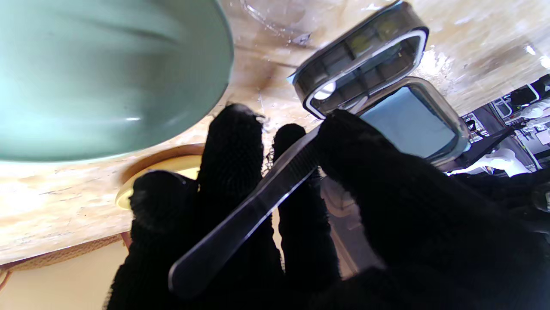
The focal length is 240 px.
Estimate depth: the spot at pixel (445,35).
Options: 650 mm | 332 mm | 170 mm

170 mm

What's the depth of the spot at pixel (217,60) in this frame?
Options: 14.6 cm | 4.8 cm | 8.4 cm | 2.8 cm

8.4 cm

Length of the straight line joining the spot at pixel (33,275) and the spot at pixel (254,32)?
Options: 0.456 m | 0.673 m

0.456 m

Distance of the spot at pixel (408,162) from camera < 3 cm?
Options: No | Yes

No

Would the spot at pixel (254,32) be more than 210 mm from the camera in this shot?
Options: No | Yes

No

